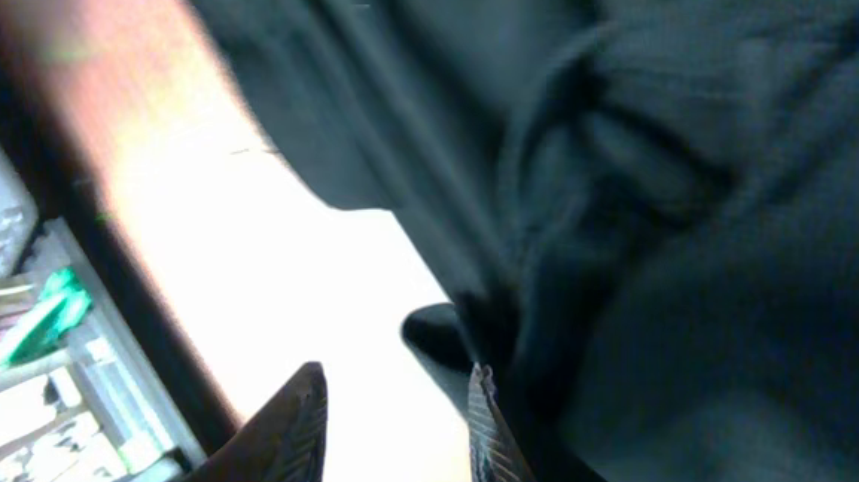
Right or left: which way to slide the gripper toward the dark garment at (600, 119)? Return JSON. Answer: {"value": "right"}
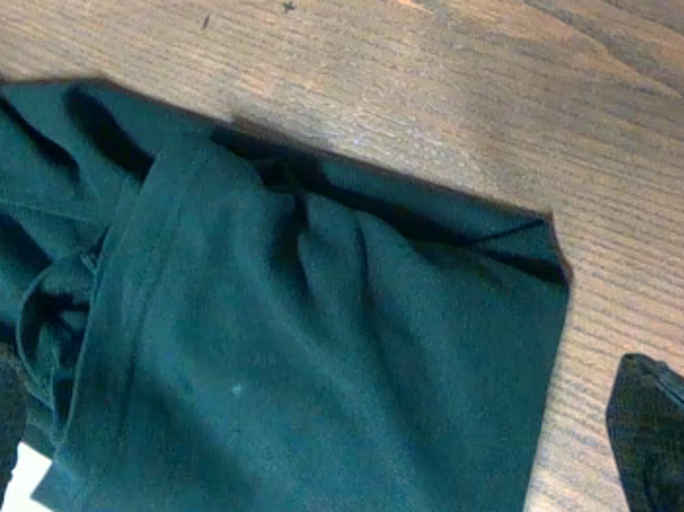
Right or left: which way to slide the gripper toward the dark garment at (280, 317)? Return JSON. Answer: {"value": "left"}
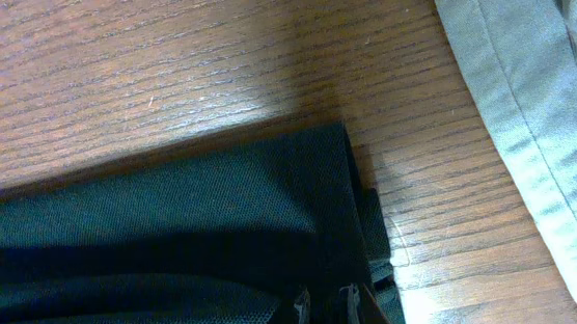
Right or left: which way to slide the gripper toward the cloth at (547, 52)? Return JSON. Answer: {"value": "right"}
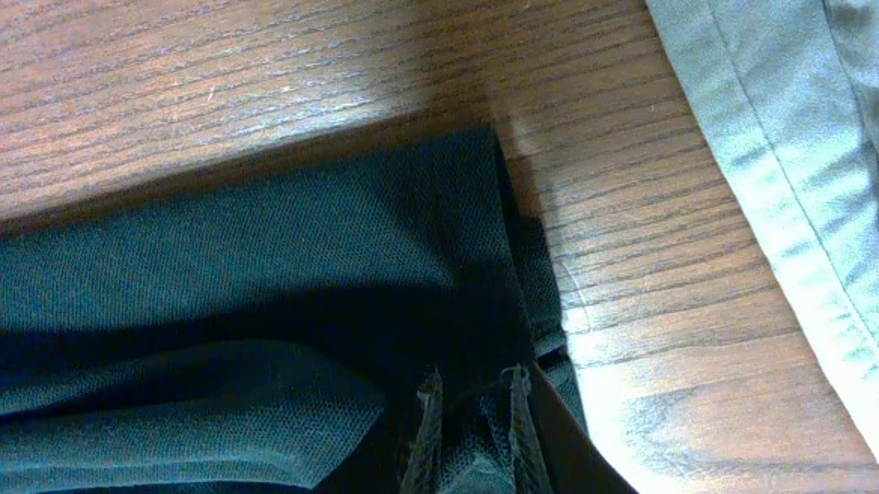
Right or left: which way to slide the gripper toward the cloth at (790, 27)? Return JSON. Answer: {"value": "right"}
